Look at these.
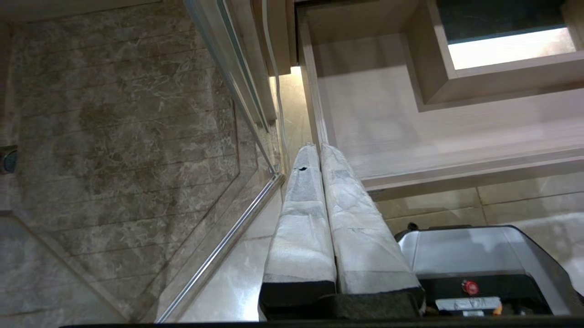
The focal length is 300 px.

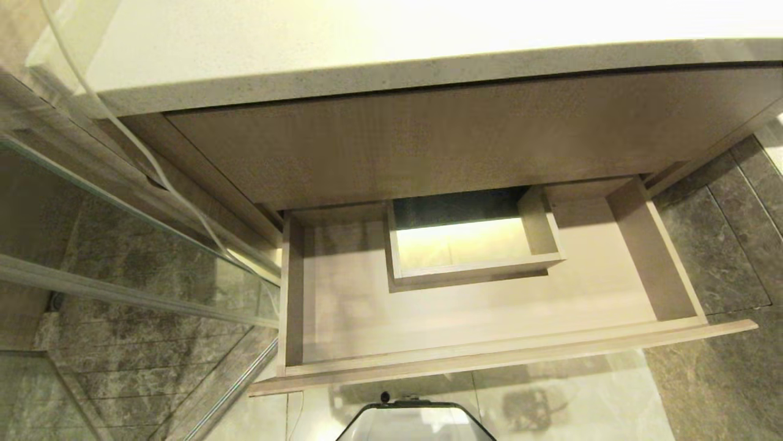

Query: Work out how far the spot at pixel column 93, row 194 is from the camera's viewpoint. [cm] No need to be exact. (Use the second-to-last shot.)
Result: ~86 cm
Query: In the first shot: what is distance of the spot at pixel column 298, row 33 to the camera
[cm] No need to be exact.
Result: ~60 cm
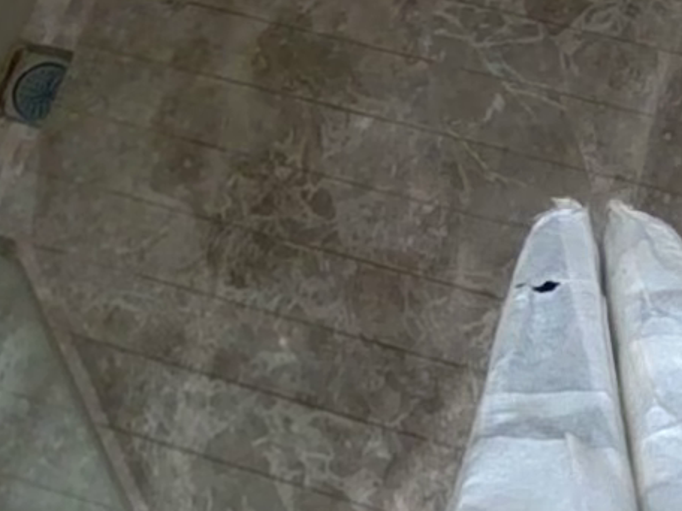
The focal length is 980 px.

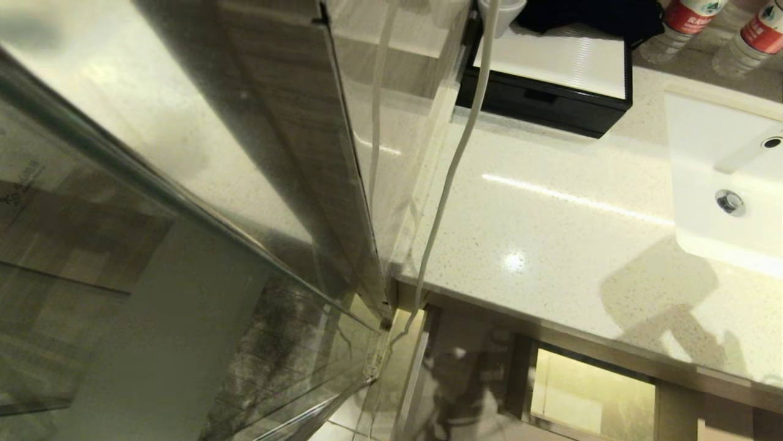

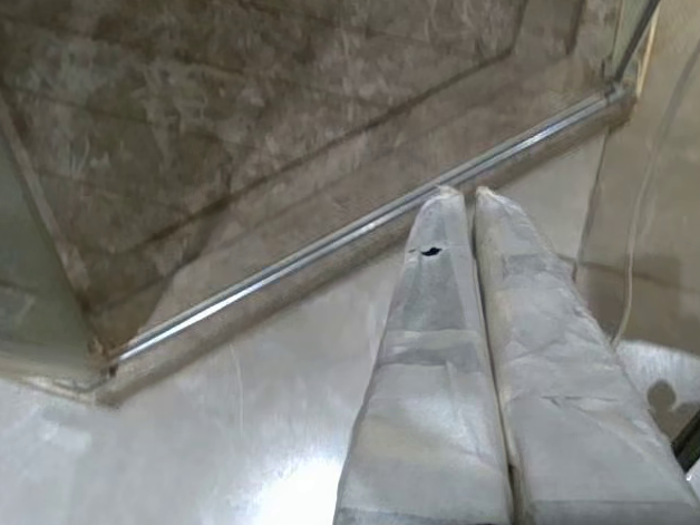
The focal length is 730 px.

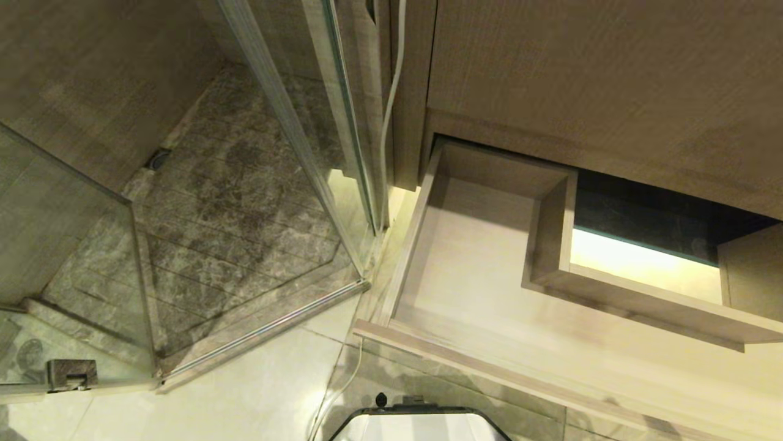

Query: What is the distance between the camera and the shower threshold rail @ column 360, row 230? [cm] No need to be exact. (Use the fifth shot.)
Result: ~65 cm
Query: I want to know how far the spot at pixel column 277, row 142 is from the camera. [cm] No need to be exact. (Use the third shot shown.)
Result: ~103 cm
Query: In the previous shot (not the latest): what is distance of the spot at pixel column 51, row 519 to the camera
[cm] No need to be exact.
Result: ~65 cm
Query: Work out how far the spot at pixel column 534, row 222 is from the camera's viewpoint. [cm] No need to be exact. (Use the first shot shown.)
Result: ~81 cm
